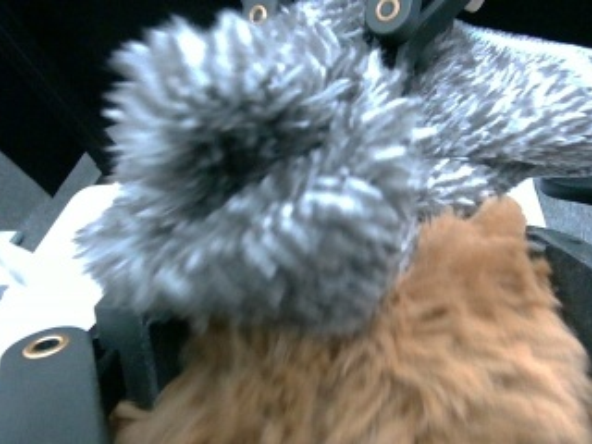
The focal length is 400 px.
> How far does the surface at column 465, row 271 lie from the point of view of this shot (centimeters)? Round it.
7
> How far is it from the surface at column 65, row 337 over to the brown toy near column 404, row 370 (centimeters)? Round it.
6
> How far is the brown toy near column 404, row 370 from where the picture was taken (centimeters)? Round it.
6
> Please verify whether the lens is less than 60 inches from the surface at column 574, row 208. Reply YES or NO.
YES.
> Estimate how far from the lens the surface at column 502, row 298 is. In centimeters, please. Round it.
7
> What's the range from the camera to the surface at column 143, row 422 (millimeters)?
71
